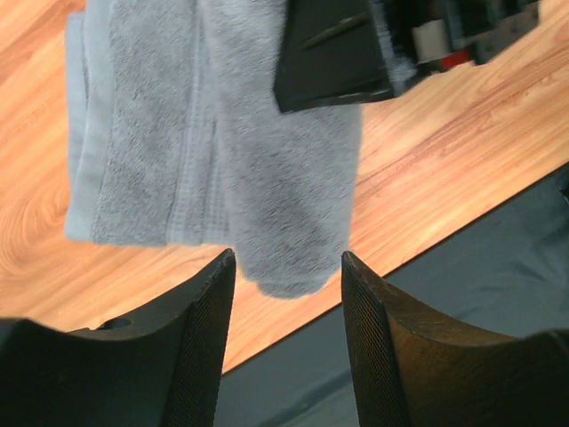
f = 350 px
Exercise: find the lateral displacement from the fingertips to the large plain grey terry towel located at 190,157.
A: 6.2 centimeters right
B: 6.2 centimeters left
B
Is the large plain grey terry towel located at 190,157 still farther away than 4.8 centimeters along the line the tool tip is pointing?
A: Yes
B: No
A
